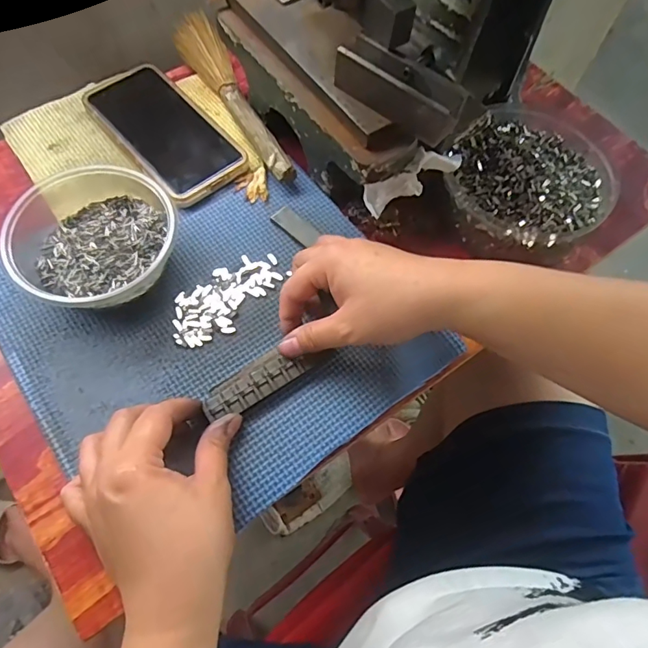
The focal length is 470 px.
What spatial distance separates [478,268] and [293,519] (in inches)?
34.19

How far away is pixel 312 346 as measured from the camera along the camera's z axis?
0.310m

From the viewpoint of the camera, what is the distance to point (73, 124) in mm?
427

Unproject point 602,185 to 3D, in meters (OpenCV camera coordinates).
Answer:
(0.230, -0.114, 0.397)

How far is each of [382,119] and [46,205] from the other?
276 mm

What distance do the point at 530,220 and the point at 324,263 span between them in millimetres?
186

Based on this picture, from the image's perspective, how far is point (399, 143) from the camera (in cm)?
35.2

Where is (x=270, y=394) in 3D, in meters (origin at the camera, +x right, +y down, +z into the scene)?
(-0.037, 0.048, 0.317)

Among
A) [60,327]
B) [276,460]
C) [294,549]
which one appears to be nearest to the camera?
[276,460]

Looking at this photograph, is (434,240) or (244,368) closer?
(244,368)

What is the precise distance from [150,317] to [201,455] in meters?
0.119

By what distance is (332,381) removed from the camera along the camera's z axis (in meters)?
0.332

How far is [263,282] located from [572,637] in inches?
10.91

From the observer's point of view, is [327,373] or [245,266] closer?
[327,373]

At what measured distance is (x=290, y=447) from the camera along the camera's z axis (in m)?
0.312

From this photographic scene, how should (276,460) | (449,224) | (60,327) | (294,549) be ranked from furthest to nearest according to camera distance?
(294,549)
(449,224)
(60,327)
(276,460)

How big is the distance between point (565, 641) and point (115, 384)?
290 mm

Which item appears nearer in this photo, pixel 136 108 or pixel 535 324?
pixel 535 324

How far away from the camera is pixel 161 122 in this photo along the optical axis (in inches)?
16.59

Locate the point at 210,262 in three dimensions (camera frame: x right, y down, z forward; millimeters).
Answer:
(-90, -48, 369)

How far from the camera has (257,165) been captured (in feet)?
1.362

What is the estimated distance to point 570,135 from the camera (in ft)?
1.378

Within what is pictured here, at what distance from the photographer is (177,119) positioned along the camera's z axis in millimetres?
424
